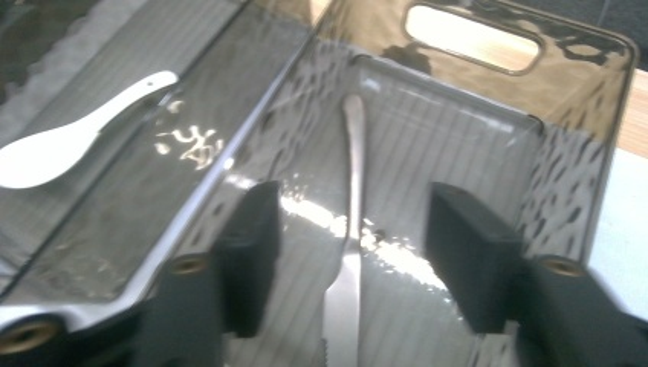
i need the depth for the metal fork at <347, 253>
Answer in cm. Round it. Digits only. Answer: 21
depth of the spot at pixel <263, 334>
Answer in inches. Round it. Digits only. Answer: 8
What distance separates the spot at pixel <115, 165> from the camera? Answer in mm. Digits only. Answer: 157
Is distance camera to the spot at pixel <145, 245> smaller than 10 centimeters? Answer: No
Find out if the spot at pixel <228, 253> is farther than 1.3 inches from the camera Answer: Yes
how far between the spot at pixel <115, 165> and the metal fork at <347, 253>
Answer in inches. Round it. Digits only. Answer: 5
